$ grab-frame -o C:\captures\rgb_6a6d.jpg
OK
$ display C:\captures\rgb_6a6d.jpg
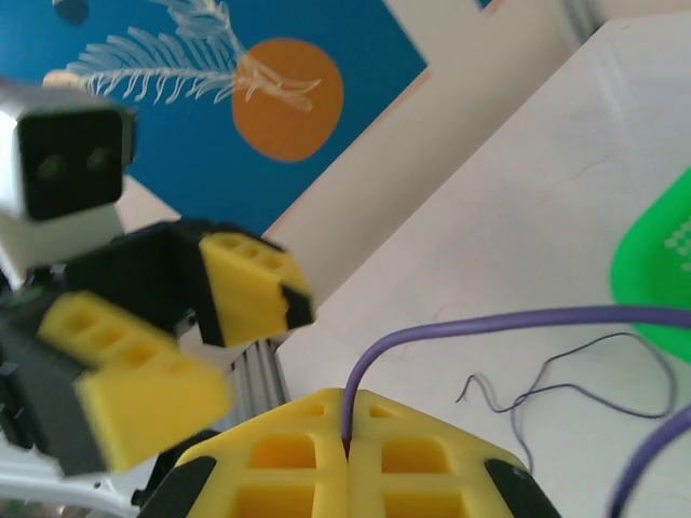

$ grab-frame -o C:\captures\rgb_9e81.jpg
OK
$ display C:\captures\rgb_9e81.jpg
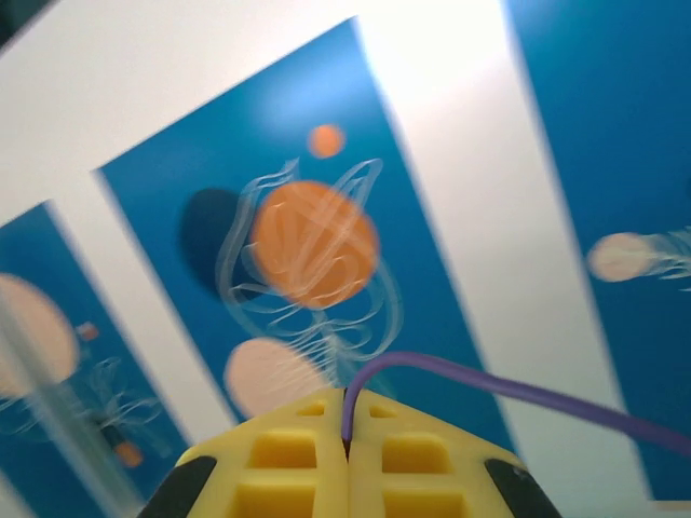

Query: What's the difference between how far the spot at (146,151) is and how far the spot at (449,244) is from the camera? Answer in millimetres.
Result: ~86 mm.
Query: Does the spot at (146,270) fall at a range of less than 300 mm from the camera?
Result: No.
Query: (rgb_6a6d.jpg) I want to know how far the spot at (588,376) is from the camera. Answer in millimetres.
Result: ~332 mm.
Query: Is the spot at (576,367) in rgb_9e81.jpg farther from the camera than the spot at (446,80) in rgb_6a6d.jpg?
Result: No.
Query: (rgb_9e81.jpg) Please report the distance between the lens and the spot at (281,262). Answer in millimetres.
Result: ~533 mm.
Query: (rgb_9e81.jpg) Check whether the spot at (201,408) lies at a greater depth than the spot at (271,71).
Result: Yes.
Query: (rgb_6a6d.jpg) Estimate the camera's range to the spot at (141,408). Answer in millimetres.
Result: ~119 mm.
